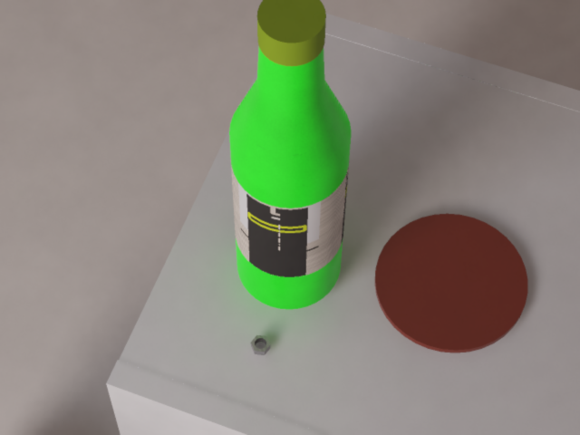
Depth reading at the coaster at 450,283? [inches] No need to be exact. 32
How far into the scene is the nut at 256,341, counting from the camera? [inches] No need to be exact. 31
What's the distance to the bottle at 290,162 from the camera position? [inches] No need to be exact. 26
Between pixel 33,169 and pixel 310,297, what's closest to the camera? pixel 310,297
